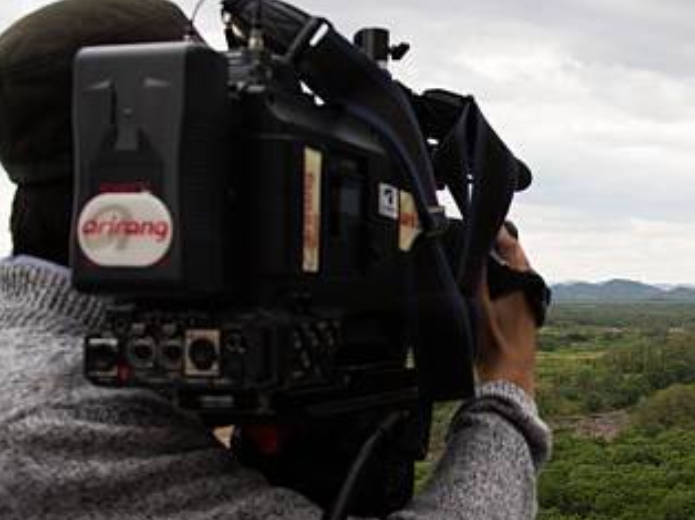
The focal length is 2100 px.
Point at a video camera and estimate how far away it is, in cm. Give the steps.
Pixel: (284, 222)
Endpoints: (76, 138), (541, 319)
Size in the image = sqrt((541 - 76)**2 + (319 - 138)**2) = 499 px
True size ~ 41.9 cm
Distance from the camera = focal length * true size / size in the image = 2100 * 41.9 / 499 = 176.3 cm
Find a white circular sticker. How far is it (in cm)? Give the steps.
Pixel: (125, 229)
Endpoints: (78, 231), (171, 226)
Size in the image = sqrt((171 - 78)**2 + (231 - 226)**2) = 93 px
True size ~ 7.6 cm
Distance from the camera = focal length * true size / size in the image = 2100 * 7.6 / 93 = 171.6 cm
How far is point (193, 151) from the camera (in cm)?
171.2
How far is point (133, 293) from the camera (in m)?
1.722
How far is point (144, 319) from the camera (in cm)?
174.9
